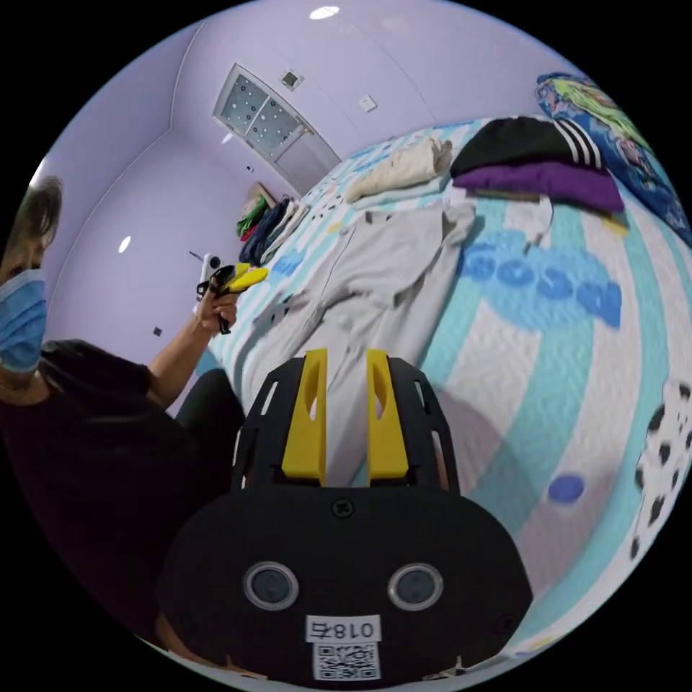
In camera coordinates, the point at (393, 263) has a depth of 33.9cm.
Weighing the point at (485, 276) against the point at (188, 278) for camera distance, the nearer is the point at (485, 276).
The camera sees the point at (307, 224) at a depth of 82.3cm.
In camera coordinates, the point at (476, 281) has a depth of 24.5cm.
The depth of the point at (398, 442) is 6.8cm.
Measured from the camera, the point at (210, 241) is 231.3cm away.
